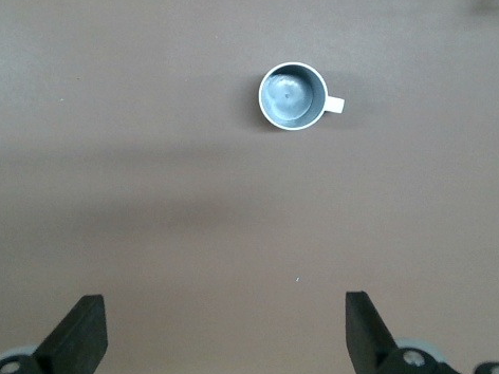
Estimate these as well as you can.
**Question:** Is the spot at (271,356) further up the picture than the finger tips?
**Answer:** no

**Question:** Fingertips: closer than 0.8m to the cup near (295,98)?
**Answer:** yes

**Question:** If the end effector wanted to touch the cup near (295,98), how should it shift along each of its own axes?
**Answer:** right: 0.073m; up: 0.084m; forward: 0.431m

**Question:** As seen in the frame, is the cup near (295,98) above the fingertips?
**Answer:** yes

